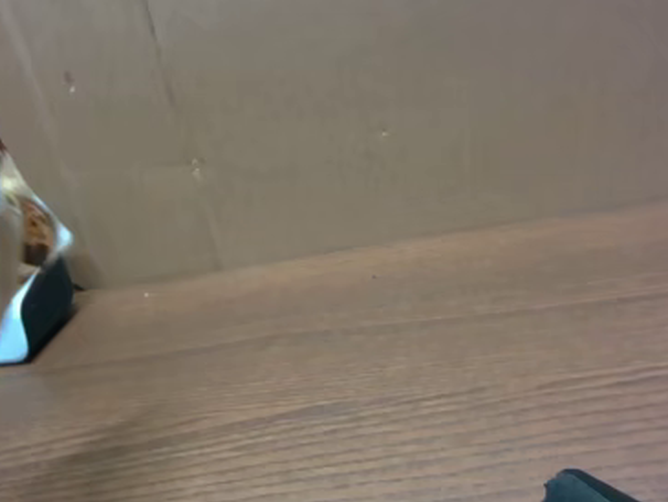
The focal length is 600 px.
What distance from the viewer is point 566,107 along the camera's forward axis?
583 millimetres

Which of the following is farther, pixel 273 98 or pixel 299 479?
pixel 273 98

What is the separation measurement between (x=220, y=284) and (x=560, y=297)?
324 mm

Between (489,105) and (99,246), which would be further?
(99,246)

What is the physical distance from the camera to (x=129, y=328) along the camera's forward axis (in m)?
0.560

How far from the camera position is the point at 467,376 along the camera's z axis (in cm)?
41.5

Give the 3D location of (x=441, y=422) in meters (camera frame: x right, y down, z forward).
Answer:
(0.066, 0.107, 0.375)

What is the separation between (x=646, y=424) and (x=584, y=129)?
324 millimetres

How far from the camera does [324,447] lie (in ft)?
1.209

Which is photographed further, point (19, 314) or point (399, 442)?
point (19, 314)

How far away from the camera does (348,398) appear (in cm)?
41.2

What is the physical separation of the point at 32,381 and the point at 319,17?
42.0 cm

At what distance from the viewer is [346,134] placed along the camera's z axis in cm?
59.5

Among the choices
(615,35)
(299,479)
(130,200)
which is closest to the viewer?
(299,479)

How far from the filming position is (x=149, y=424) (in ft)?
1.366

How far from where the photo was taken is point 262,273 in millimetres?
624

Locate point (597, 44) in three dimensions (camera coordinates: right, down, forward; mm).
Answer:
(229, -180, 561)

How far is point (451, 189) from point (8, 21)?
46.7cm

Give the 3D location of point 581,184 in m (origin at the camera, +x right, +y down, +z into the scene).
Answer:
(0.237, -0.064, 0.612)

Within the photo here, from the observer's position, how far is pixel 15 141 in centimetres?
60.2

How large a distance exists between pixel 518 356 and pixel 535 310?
6.4 centimetres

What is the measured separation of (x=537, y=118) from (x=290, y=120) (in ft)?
0.760

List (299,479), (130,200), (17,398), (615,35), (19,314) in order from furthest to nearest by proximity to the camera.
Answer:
(130,200), (615,35), (19,314), (17,398), (299,479)
